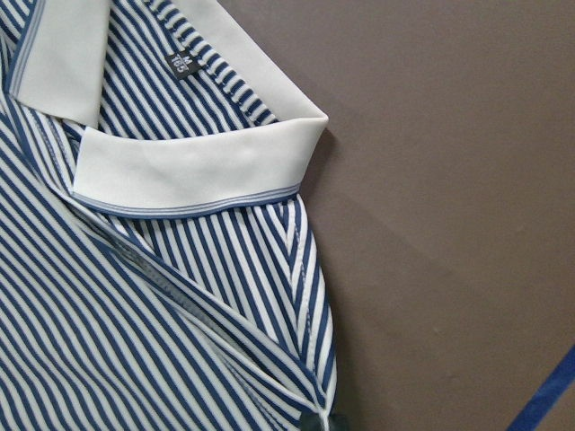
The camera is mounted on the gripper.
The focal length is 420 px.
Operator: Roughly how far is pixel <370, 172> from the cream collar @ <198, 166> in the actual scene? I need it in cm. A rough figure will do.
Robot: Roughly 9 centimeters.
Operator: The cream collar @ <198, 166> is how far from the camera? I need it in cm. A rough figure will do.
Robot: Roughly 21 centimeters.
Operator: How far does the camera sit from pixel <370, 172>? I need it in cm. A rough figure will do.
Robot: Roughly 22 centimeters.
